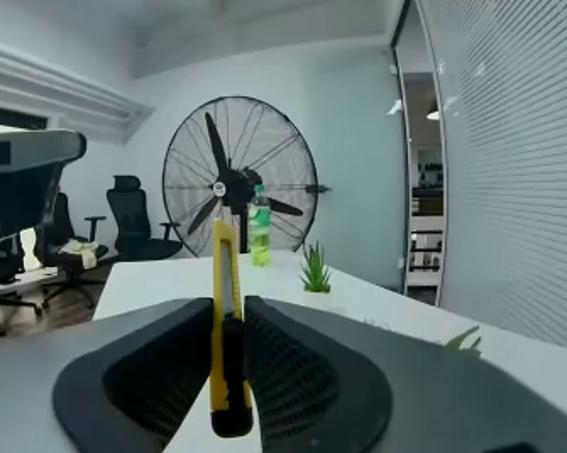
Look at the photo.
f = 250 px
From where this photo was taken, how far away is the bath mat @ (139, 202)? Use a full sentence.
I can't spot any bath mat.

Does the photo show a yellow utility knife? Write 1 for yes and 0 for no.
1

